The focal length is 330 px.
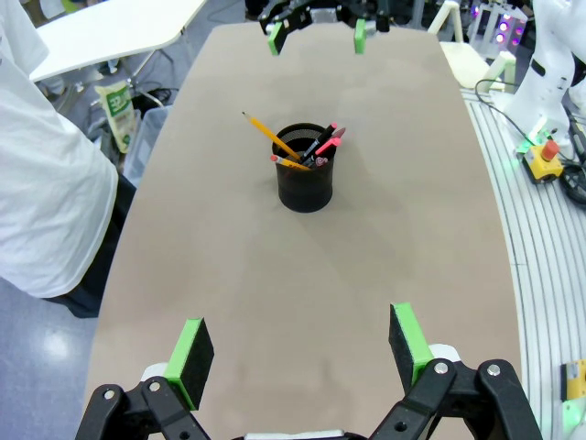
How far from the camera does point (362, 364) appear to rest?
380 mm

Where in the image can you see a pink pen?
[327,146]

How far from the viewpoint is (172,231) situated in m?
0.48

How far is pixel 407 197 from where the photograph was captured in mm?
491

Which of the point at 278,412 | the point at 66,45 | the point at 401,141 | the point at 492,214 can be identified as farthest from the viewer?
the point at 66,45

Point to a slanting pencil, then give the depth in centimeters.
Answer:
[281,145], 41.0 centimeters

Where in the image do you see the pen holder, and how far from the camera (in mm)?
[304,180], 420 mm

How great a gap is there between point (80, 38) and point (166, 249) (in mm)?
1034

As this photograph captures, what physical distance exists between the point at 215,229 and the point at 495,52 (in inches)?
110.71

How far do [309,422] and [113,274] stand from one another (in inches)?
13.71

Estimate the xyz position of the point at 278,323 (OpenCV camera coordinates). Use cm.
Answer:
(-2.2, 12.1, 41.1)

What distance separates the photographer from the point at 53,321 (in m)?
1.36

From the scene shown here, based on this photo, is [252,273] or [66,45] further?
[66,45]

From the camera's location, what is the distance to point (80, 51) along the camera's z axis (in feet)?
2.74

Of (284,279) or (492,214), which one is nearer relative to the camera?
(284,279)

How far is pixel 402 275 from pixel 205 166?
1.167 feet

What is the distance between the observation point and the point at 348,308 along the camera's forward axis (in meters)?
0.41

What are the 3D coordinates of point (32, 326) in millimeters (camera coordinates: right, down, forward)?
(-1429, 534, 1342)

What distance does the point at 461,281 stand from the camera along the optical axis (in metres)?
0.42

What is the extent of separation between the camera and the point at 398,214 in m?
0.48
